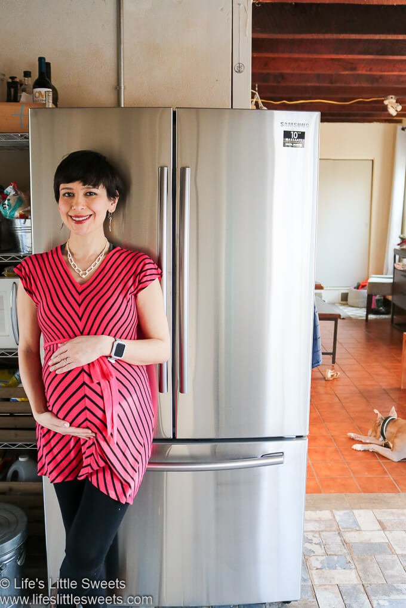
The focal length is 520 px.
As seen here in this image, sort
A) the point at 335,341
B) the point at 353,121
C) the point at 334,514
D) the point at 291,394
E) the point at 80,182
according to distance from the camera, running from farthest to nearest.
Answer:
1. the point at 353,121
2. the point at 335,341
3. the point at 334,514
4. the point at 291,394
5. the point at 80,182

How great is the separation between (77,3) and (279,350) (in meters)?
1.64

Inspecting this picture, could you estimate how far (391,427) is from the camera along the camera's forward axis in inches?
134

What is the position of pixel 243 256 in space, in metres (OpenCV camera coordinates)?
(0.14, -0.16, 1.77)

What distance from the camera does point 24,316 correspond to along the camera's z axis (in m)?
1.68

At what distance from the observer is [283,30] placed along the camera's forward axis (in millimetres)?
3461

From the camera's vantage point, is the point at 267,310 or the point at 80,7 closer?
the point at 267,310

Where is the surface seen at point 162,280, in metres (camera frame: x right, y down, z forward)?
(-0.14, -0.08, 1.75)

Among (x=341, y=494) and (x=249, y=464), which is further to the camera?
(x=341, y=494)

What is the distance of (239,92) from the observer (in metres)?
2.21

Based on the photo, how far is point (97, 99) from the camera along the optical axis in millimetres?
2223

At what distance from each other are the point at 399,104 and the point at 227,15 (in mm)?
4490

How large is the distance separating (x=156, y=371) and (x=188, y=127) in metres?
0.82

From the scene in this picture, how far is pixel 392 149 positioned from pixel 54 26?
7760 millimetres

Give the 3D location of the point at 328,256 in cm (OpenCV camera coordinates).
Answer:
(216, -82, 902)

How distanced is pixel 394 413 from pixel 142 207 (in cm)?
252

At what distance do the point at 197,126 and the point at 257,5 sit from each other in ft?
7.14

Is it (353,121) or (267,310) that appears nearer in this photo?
(267,310)

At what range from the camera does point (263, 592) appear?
1976 mm

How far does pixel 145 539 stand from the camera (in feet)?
6.23

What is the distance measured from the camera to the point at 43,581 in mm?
2111

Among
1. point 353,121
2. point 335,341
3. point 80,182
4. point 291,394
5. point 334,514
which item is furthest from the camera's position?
point 353,121

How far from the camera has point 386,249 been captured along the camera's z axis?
8797mm
